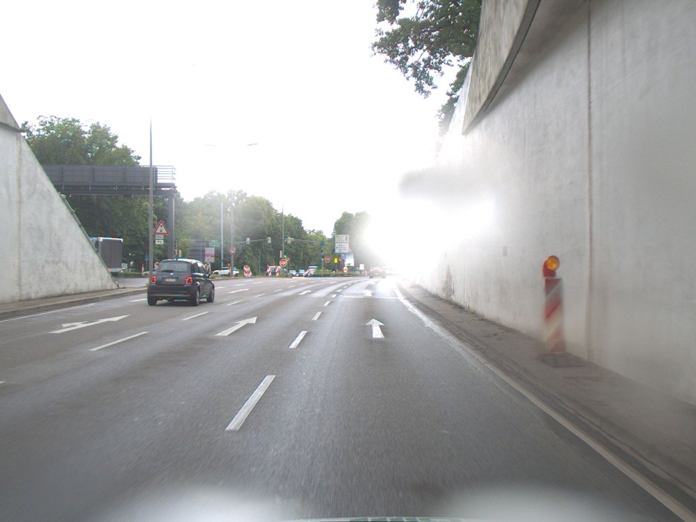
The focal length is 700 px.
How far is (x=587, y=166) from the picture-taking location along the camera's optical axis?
1018 centimetres

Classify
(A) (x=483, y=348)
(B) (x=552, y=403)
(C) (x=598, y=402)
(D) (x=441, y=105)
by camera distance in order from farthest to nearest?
(D) (x=441, y=105)
(A) (x=483, y=348)
(B) (x=552, y=403)
(C) (x=598, y=402)

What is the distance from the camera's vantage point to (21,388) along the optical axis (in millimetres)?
7854

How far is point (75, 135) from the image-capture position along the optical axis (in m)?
65.3

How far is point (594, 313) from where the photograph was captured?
9827mm

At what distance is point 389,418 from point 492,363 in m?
4.24

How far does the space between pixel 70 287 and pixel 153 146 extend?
14.8 metres

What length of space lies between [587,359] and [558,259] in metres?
2.14

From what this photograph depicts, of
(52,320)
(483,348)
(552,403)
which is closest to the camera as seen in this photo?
(552,403)

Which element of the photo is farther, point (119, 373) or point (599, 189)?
point (599, 189)

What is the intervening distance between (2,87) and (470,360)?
1554 cm

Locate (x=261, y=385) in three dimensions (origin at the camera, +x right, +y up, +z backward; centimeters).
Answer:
(-102, -141, -839)

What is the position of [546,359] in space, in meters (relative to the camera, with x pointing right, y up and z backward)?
(2.83, -1.34, -9.94)

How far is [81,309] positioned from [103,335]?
6.10 m

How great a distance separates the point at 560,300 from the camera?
9.97 m

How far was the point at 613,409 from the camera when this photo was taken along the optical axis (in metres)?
6.81

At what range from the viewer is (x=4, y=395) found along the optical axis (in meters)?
7.55

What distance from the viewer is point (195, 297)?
22811 mm

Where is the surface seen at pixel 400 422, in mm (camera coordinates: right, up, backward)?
(502, -1458, -6663)

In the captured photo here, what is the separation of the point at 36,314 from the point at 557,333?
12587 millimetres

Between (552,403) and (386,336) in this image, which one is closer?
(552,403)

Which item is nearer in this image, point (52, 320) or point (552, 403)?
point (552, 403)

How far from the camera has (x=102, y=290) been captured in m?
25.4
